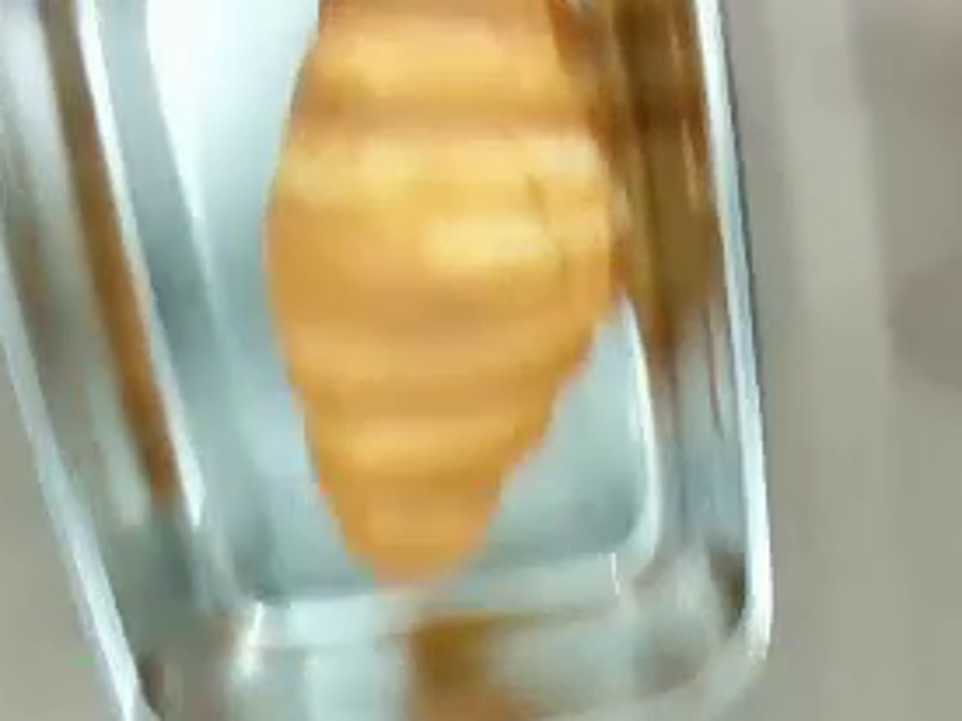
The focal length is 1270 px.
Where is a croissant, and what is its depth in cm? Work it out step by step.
Position in the image: (439, 211)
Opposite edges: (267, 218), (617, 218)
Size in the image = 617 − 267 = 350 px
Real size ≈ 6.5 cm
Distance = focal length × real size / size in the image = 1270 × 6.5 / 350 = 23.6 cm
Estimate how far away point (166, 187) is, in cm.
25.9
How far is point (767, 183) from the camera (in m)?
0.261
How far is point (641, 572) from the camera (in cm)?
26.9
